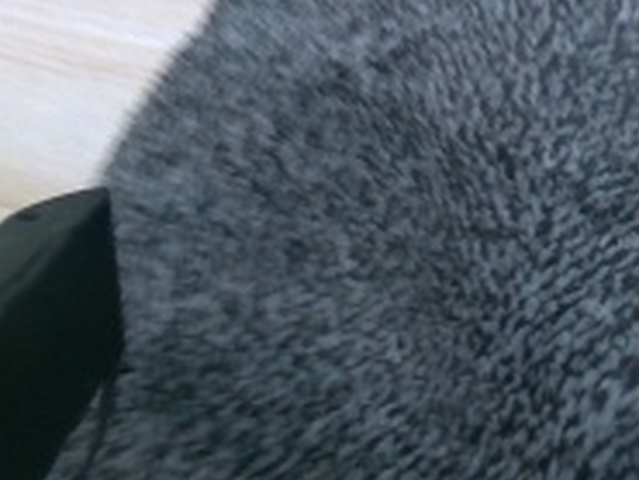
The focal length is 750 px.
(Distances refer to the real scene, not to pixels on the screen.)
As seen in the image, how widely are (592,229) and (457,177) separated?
2.0 centimetres

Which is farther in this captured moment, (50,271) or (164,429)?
(164,429)

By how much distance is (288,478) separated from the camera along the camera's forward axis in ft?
0.31

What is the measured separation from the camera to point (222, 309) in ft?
0.34

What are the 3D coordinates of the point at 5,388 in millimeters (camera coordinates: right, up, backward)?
(-27, -13, -69)

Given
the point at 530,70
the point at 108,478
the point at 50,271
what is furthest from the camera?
the point at 530,70

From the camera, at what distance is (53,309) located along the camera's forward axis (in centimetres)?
7.7

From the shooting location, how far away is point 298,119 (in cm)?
12.1

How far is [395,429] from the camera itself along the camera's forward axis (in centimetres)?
9.4

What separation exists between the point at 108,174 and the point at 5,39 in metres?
0.05

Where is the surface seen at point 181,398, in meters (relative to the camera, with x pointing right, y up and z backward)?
(-0.017, -0.020, -0.099)

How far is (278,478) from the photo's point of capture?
94mm

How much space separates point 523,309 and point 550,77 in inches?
1.66

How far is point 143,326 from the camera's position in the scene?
0.10m

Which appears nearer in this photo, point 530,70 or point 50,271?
point 50,271

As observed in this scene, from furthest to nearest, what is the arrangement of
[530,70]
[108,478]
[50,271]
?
[530,70]
[108,478]
[50,271]

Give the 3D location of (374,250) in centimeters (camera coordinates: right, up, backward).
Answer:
(0.8, -0.1, -10.6)

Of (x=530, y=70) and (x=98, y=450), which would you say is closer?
(x=98, y=450)

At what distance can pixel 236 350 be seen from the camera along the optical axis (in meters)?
0.10

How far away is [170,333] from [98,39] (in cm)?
7.7

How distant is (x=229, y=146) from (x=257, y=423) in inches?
1.76

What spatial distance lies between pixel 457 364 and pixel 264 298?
0.03 m

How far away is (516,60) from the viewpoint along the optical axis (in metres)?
0.12
